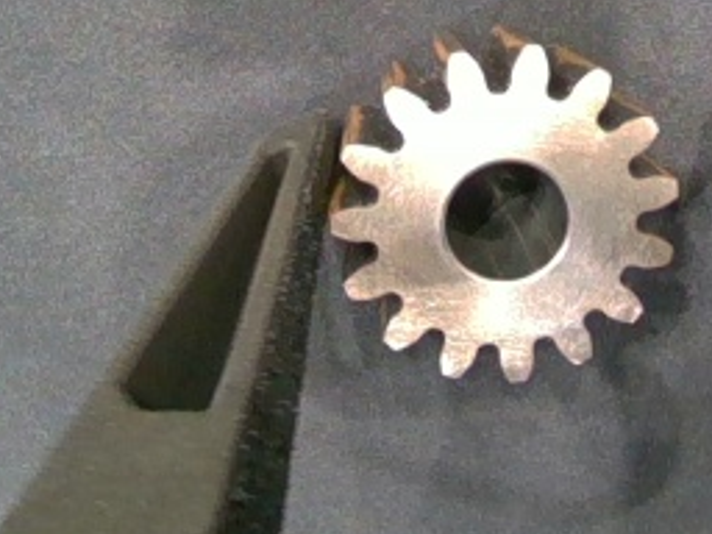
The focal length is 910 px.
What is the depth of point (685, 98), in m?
0.131
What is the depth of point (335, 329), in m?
0.136
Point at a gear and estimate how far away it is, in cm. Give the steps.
Position in the image: (557, 187)
Endpoints: (345, 132), (621, 270)
Apparent span = sqrt((621 - 345)**2 + (270 - 132)**2) = 309 px
Physical span ~ 3.9 cm
Distance from the camera = focal length * physical span / apparent span = 910 * 3.9 / 309 = 11.5 cm
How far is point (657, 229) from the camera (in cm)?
13.5
